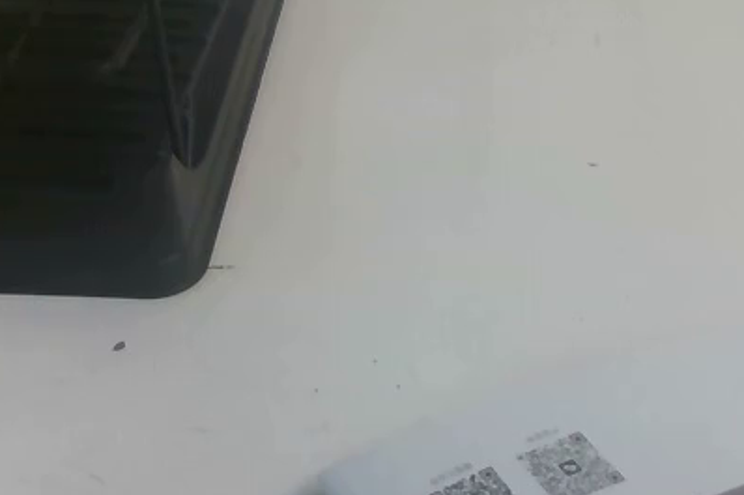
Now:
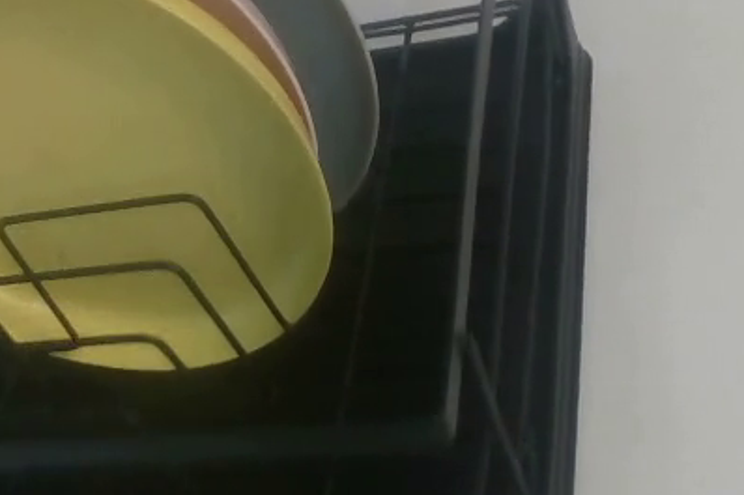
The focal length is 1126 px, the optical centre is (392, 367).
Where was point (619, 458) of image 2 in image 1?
[279, 175]
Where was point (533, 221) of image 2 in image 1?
out of view
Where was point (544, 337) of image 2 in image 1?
[222, 54]
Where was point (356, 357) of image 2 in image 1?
[29, 44]
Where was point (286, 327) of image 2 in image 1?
out of view
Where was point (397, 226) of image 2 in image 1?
out of view
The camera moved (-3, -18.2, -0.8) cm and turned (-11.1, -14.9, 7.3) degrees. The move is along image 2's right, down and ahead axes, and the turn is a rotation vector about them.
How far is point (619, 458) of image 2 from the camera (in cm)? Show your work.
In image 1: (279, 175)
Lens distortion: small
Corrected for the turn = (279, 175) rotated by (11.1, 14.9, -7.3) degrees = (536, -64)
Disparity in y = -64 − 458 = -522 px
Pixels from centre = -64 − 367 = -431 px
Depth = (focal length × move down − pixels from centre × move ahead) / disparity = (1126 × (-18.2) − (-431) × (-0.8)) / (-522) = (-20493.2 − 344.8) / (-522) = -20838 / (-522) = 39.9 cm
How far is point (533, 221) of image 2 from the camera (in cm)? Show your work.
In image 1: out of view, so can't triangulate
Depth by eye ≈ 42.4 cm
